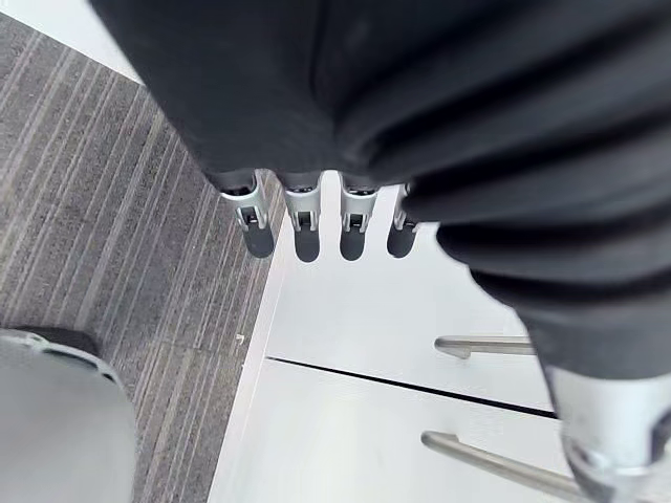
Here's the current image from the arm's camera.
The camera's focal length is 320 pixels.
Operator: what's the real distance pixel (353, 132) to pixel (634, 485)
Robot: Approximately 12.3 cm.
Operator: Which lies at a shorter distance from the camera: pixel (353, 132) or pixel (182, 257)?
Robot: Pixel (353, 132).
Operator: Judging from the image, how far is pixel (598, 364) from pixel (358, 477)?
Robot: Approximately 31.1 cm.
Operator: Tell me how far into the scene pixel (46, 77) sits, measured from the camera.
Robot: Approximately 50.7 cm.
